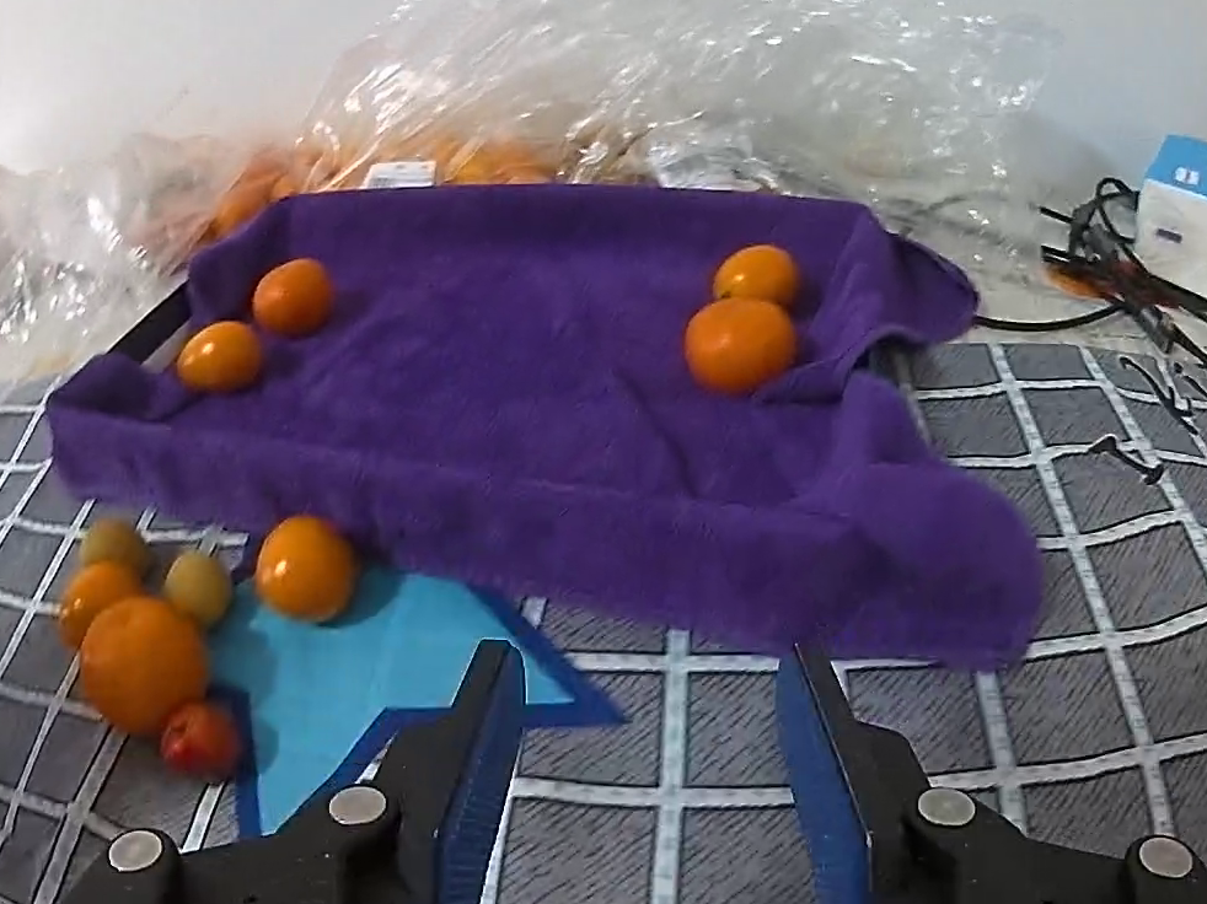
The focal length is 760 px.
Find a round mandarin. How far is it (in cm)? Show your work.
Location: (739, 346)
Endpoints: (684, 346), (797, 346)
Apparent span = 797 - 684 = 113 px
True span: about 4.0 cm
Depth = focal length * true span / apparent span = 760 * 4.0 / 113 = 26.9 cm
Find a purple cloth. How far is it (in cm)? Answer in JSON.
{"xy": [493, 413], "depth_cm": 27.6}
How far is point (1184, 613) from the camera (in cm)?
18.3
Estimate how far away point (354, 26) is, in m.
0.44
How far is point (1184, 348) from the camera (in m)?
0.29
